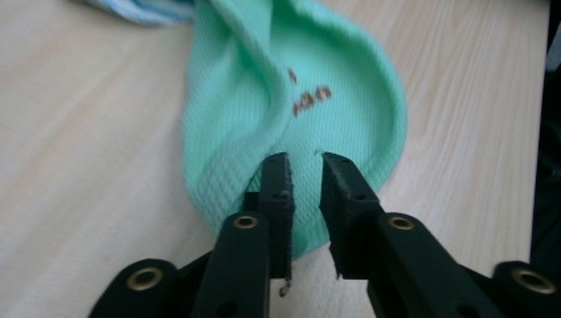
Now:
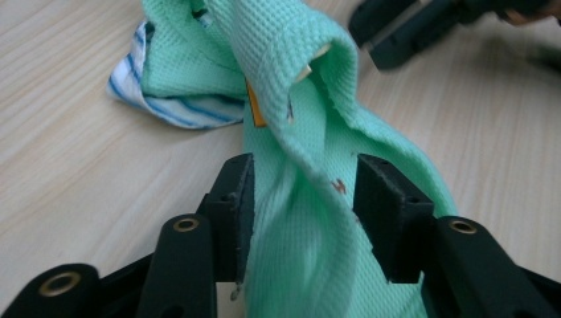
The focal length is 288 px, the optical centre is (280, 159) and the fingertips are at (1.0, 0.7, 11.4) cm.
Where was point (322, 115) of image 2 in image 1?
[268, 3]
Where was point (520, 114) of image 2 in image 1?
[484, 19]
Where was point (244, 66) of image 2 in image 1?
out of view
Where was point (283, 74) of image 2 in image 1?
out of view
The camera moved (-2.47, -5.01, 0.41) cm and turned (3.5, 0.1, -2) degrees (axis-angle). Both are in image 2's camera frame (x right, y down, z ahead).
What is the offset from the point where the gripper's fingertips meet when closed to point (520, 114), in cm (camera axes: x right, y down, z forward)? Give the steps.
In image 1: (484, 19)
Lens distortion: small
Corrected for the turn = (484, 19) rotated by (-3.5, -0.1, 2) degrees = (482, 47)
Shift in y = 47 - 114 = -67 px
Pixels from centre = 47 - 159 = -112 px
Depth = (focal length * move down - pixels from centre * move ahead) / shift = (288 * (-5.01) - (-112) * 0.41) / (-67) = (-1442.88 - (-45.92)) / (-67) = -1396.96 / (-67) = 20.9 cm
Right of the camera ~ 17.6 cm
Down from the camera ~ -3.2 cm
From the fingertips = (right, down, depth) - fingertips = (17.6, -3.2, 20.9) - (1.0, 0.7, 11.4) = (16.6, -3.9, 9.5) cm
Would closing now pinch that exact spot? no
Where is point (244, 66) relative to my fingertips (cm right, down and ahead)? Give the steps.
In image 1: out of view, so can't triangulate
Depth ~ 11.6 cm
Right of the camera = (x - centre x) * depth / focal length = (244 - 280) * 11.6 / 288 = -1.4 cm
Down from the camera = (y - centre y) * depth / focal length = (66 - 159) * 11.6 / 288 = -3.7 cm
From the fingertips = (right, down, depth) - fingertips = (-1.4, -3.7, 11.6) - (1.0, 0.7, 11.4) = (-2.4, -4.4, 0.2) cm
Would closing now pinch that exact spot? no
